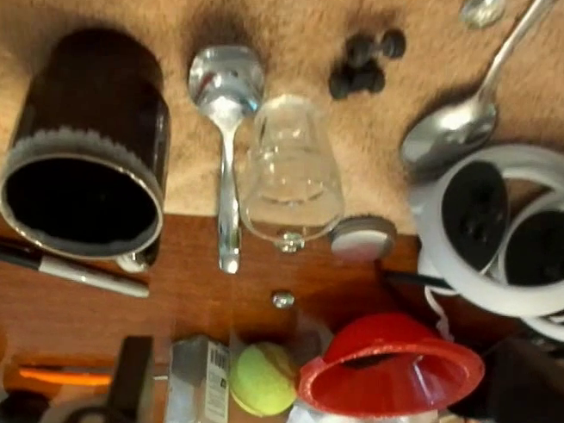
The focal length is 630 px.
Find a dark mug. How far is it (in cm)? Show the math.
Position in the image: (83, 177)
Edge pixels: (76, 256), (93, 30)
Span in the image = sqrt((93 - 76)^2 + (256 - 30)^2) = 227 px
Actual span ≈ 10.7 cm
Distance from the camera = focal length * actual span / span in the image = 630 * 10.7 / 227 = 29.7 cm
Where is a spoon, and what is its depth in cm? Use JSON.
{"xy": [455, 129], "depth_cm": 33.1}
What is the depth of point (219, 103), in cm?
31.9
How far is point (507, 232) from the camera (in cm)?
38.3
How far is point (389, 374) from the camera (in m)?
0.562
